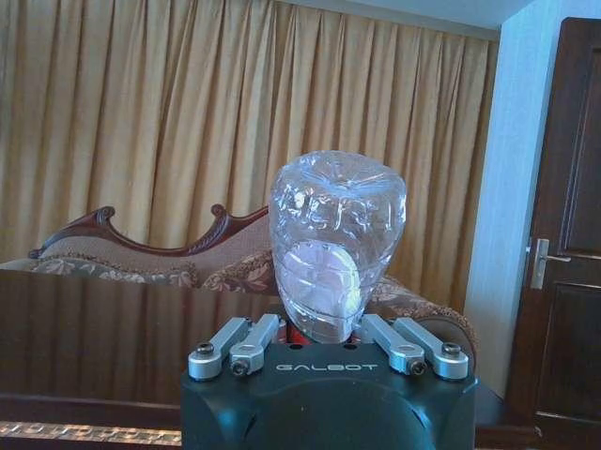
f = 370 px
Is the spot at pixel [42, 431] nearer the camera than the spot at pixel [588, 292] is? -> yes
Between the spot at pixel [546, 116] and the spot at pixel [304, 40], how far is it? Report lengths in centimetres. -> 153 cm
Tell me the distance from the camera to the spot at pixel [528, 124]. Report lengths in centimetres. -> 186 cm
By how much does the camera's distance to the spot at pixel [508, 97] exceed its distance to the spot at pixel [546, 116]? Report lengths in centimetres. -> 33 cm
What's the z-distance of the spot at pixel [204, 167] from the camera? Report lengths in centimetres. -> 244 cm
